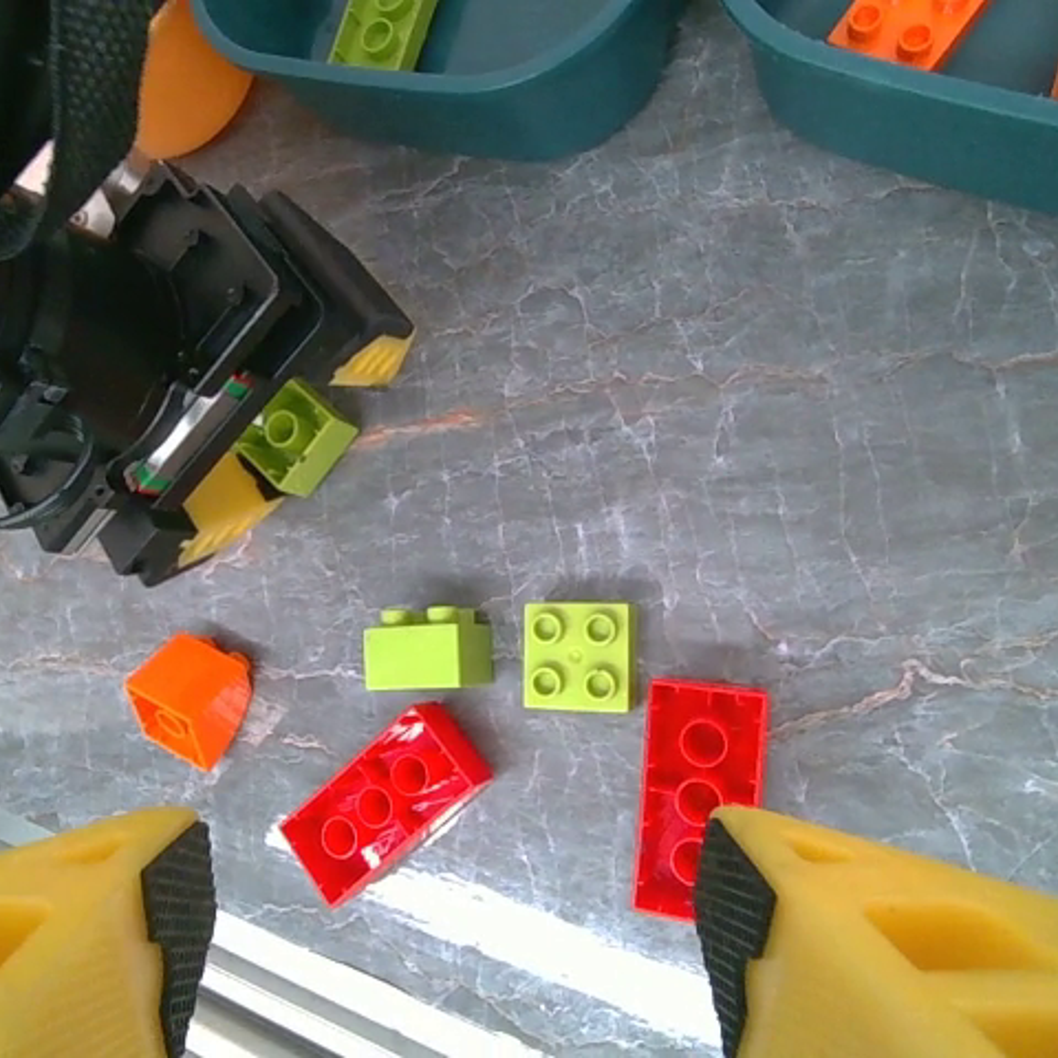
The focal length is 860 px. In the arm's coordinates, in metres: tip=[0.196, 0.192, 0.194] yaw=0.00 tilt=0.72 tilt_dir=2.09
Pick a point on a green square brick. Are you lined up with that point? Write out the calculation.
Green square brick: pixel (296, 439)
Going straight down, the gripper lands at: (680, 731)
Error right in the picture ≈ -0.123 m
Error up in the picture ≈ 0.094 m
Picture right, in the arm's axes = (cos(yaw), sin(yaw)) = (cos(0.00), sin(0.00)) = (1.000, 0.000)
Picture up, in the arm's axes = (-sin(yaw), cos(yaw)) = (0.000, 1.000)
Move = error right * picture right + error up * picture up = -0.123 * (1.000, 0.000) + 0.094 * (0.000, 1.000) = (-0.123, 0.094) m
Goal = tip + move = (0.196, 0.192) + (-0.123, 0.094) = (0.073, 0.286) m
Distance to move = sqrt((-0.123)^2 + 0.094^2) = 0.155 m
Lined up (within 0.02 m)? 0.155 >= 0.02, so no
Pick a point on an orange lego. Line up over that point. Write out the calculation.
Orange lego: pixel (188, 695)
Going straight down, the gripper lands at: (680, 731)
Error right in the picture ≈ -0.163 m
Error up in the picture ≈ 0.008 m
Picture right, in the arm's axes = (cos(yaw), sin(yaw)) = (cos(0.00), sin(0.00)) = (1.000, 0.000)
Picture up, in the arm's axes = (-sin(yaw), cos(yaw)) = (0.000, 1.000)
Move = error right * picture right + error up * picture up = -0.163 * (1.000, 0.000) + 0.008 * (0.000, 1.000) = (-0.163, 0.008) m
Goal = tip + move = (0.196, 0.192) + (-0.163, 0.008) = (0.033, 0.200) m
Distance to move = sqrt((-0.163)^2 + 0.008^2) = 0.163 m
Lined up before the move (within 0.02 m)? 0.163 >= 0.02, so no
